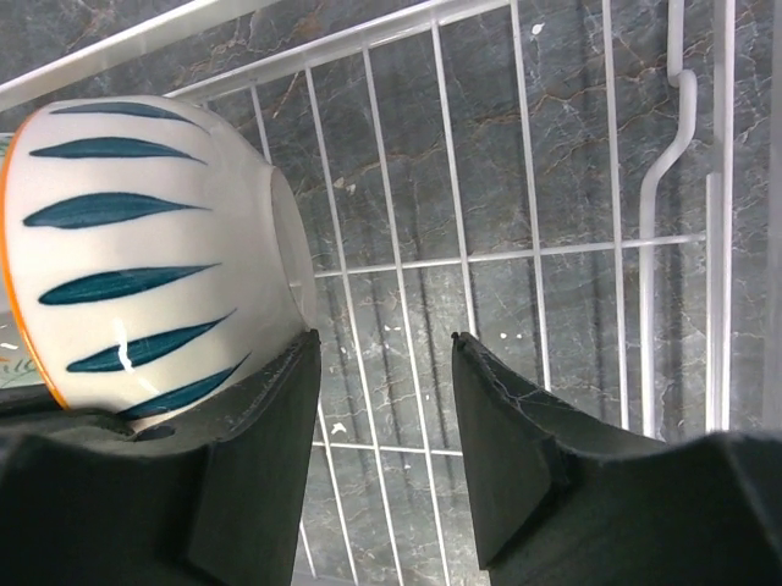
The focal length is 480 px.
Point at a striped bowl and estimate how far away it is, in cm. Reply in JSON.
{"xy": [159, 277], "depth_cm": 10.5}
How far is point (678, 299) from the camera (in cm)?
19.7
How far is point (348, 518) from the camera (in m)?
0.30
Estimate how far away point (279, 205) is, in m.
0.14
